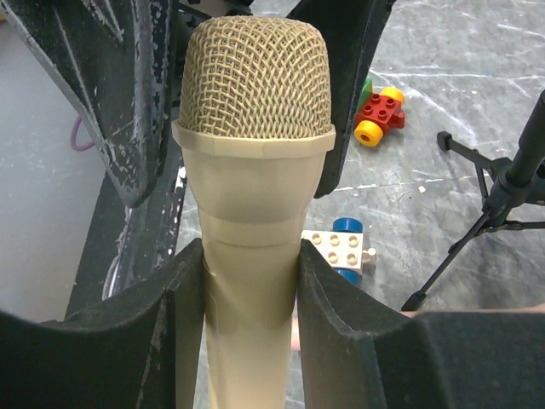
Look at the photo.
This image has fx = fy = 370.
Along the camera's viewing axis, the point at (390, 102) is 376 millimeters out.
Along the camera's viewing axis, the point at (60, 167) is 506 millimeters out.
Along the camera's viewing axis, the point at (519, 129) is 355 millimeters out.
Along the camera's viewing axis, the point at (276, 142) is 92 millimeters out.
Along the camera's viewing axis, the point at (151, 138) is 84 millimeters out.
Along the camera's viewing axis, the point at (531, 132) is 202 millimeters out.
